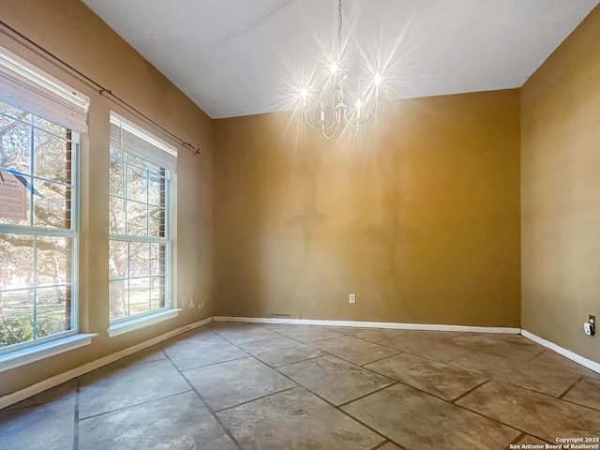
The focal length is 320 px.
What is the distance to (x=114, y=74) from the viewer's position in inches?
110

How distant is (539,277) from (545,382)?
1408 millimetres

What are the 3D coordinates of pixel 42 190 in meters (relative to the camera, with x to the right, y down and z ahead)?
(-1.84, -0.24, 2.28)

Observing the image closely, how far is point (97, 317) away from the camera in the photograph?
259cm

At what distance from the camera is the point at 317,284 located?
166 inches

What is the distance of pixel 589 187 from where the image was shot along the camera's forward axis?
104 inches

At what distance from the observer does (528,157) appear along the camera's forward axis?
360 centimetres

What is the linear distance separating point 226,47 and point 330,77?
3.68 ft

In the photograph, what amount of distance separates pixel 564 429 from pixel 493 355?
4.23 feet

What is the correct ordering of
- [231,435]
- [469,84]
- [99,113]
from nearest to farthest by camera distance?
[231,435]
[99,113]
[469,84]

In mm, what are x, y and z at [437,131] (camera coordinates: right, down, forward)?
(1713, -1163, 3977)

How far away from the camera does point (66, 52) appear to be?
236 cm

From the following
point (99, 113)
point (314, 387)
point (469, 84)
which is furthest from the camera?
point (469, 84)

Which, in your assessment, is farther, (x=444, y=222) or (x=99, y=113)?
(x=444, y=222)

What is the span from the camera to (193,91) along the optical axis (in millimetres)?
3854

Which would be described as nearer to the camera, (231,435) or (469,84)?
(231,435)

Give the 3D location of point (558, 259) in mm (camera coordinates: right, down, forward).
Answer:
(2468, 327, 3047)

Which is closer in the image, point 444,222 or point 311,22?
point 311,22

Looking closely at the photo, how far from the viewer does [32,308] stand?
7.13ft

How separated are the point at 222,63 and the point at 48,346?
2.88 metres

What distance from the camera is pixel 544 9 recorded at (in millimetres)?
2553

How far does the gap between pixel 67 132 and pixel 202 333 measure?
245 centimetres

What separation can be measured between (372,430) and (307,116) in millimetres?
3719
